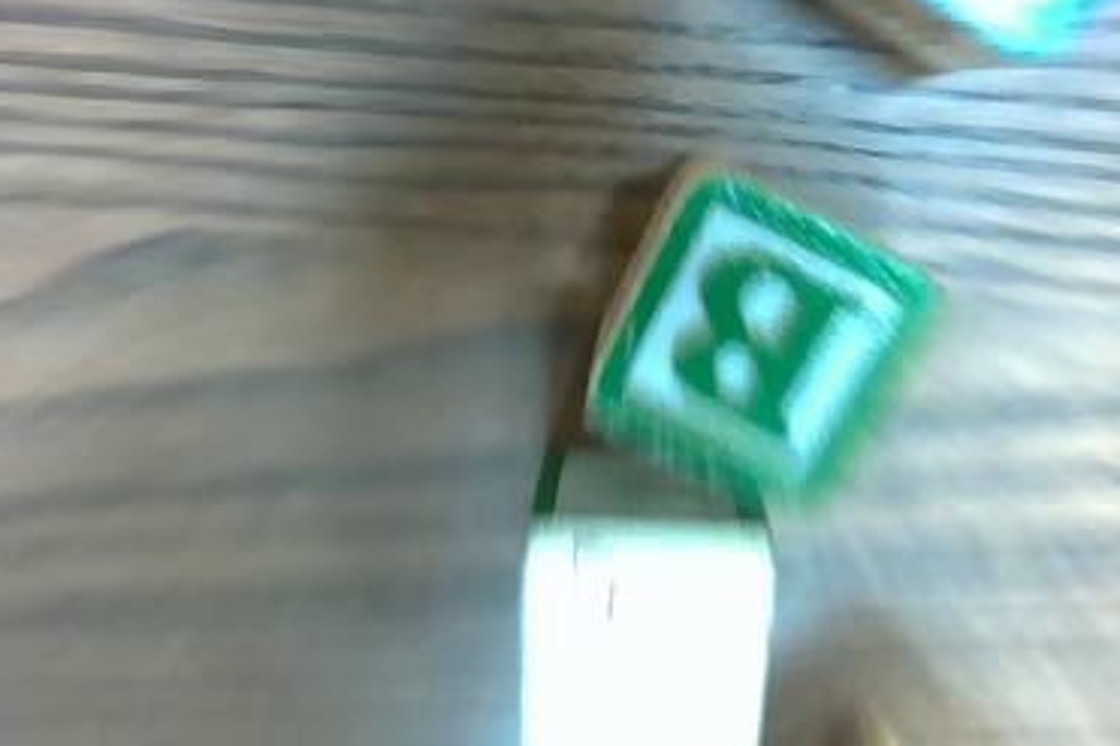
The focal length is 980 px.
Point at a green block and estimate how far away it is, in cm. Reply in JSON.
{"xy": [771, 318], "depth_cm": 10.5}
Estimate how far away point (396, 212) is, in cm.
13.3
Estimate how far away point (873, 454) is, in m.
0.14
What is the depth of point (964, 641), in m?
0.15
